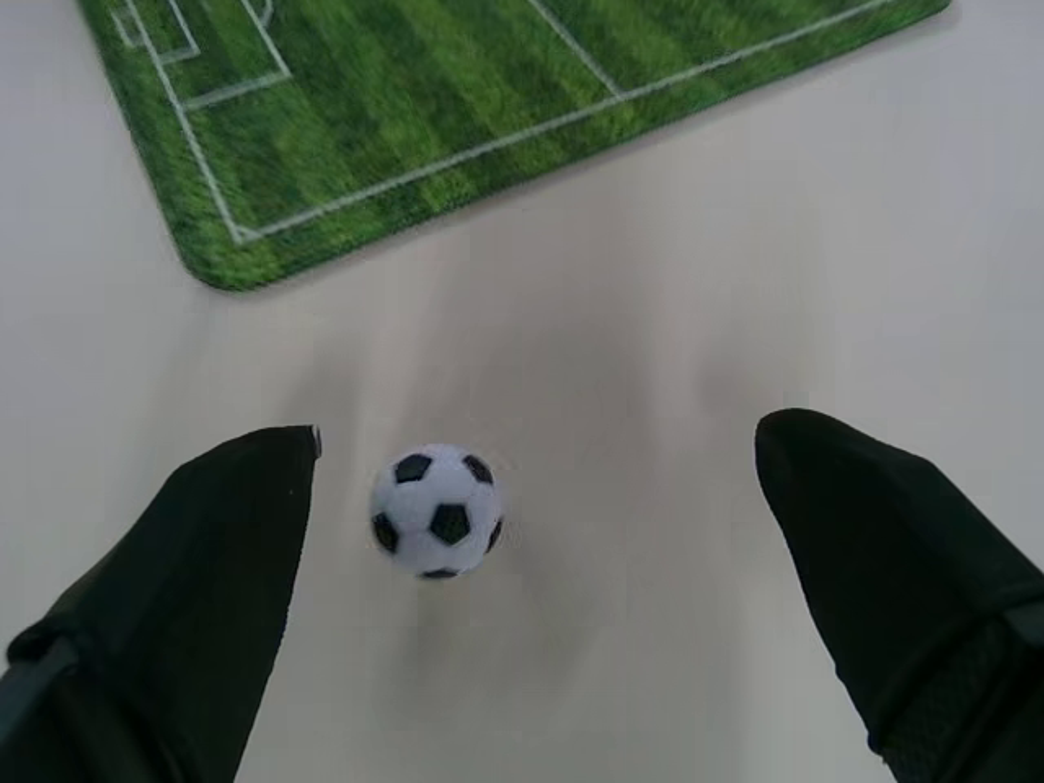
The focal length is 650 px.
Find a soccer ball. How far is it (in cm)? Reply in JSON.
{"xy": [436, 509], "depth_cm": 9.9}
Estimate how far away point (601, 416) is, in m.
0.13
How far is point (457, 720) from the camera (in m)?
0.11
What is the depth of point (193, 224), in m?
0.15
